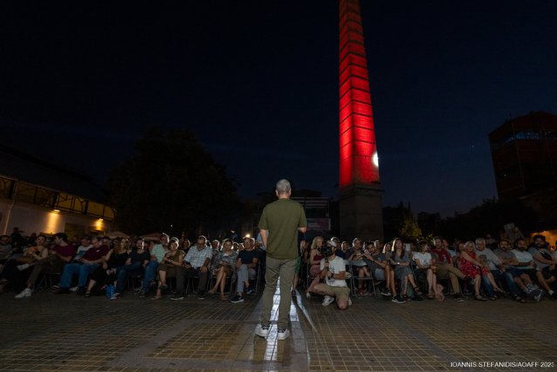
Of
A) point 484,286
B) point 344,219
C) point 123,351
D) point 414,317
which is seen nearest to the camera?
point 123,351

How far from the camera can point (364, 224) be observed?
17.8m

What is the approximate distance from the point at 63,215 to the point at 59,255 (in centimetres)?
2145

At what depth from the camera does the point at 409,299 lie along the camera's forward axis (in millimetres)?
7281

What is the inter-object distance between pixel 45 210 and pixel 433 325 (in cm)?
2864

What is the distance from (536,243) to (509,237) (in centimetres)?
850

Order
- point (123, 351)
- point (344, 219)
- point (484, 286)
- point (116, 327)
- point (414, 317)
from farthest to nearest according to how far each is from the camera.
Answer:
point (344, 219) → point (484, 286) → point (414, 317) → point (116, 327) → point (123, 351)

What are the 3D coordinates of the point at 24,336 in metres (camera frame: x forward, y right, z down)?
(3.87, -3.44, 2.05)

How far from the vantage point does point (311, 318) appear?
16.6 ft

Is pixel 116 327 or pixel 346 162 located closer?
pixel 116 327

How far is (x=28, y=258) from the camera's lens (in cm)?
821

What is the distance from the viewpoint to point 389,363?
3.06 m

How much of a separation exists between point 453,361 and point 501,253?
6.75 metres

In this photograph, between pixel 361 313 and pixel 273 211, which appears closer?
pixel 273 211

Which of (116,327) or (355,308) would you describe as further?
(355,308)

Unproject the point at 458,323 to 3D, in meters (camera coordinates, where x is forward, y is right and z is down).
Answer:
(4.78, 3.03, 2.31)

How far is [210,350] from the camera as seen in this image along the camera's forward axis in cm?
335

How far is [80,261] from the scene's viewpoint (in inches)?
324

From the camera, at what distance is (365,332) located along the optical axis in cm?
419

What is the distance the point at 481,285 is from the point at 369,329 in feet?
18.6

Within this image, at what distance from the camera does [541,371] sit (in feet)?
9.39

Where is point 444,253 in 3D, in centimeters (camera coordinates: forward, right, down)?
(825, 483, 195)

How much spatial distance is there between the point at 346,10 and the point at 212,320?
2494 centimetres
